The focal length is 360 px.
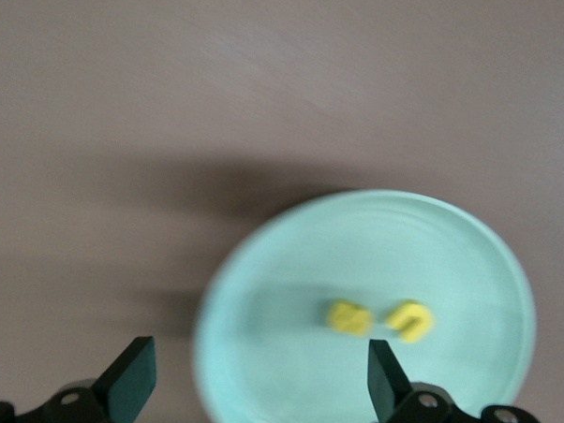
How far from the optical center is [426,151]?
0.687 ft

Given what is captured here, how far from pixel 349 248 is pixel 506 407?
12.4 cm

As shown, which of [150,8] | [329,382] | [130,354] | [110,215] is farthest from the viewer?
[329,382]

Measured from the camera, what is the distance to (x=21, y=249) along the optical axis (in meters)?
0.21

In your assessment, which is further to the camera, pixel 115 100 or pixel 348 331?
pixel 348 331

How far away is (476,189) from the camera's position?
0.707ft

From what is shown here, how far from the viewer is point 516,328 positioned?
21.4cm

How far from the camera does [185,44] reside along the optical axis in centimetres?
19.2

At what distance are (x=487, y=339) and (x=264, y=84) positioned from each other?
8.13 inches

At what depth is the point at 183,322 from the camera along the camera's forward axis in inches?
8.90

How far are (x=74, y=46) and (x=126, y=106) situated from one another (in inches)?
1.50

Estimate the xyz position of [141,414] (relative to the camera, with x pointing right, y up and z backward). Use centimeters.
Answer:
(-9.4, -13.5, -23.9)

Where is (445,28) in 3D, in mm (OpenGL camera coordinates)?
(89, 100, -196)

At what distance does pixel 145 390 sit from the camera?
0.14 m

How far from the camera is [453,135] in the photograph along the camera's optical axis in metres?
0.21

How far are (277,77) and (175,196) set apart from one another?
0.09 m

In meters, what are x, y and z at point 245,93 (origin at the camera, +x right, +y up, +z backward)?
(-0.020, 0.065, -0.199)

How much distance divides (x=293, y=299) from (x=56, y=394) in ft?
0.44

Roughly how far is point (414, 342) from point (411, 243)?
6.8 cm

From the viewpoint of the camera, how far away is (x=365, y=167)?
0.689 feet

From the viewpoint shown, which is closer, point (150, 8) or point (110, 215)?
point (150, 8)

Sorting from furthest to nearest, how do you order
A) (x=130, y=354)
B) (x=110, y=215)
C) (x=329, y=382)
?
(x=329, y=382)
(x=110, y=215)
(x=130, y=354)

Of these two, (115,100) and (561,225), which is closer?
(115,100)
